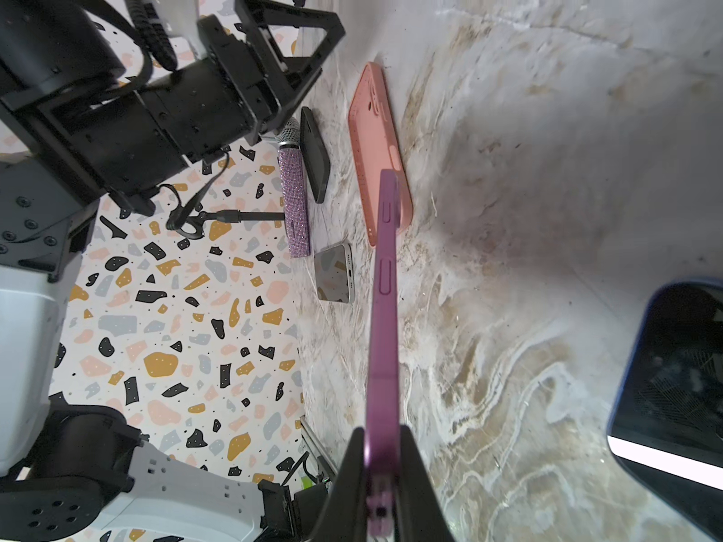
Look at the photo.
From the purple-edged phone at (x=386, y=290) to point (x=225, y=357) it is 78.9 cm.
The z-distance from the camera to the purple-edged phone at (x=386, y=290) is 9.2 cm.
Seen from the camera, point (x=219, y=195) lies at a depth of 82.1 cm.
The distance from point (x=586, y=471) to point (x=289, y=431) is 79.5 cm.
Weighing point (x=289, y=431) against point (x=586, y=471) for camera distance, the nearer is point (x=586, y=471).
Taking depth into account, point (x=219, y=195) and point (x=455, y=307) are 78.2 cm apart.
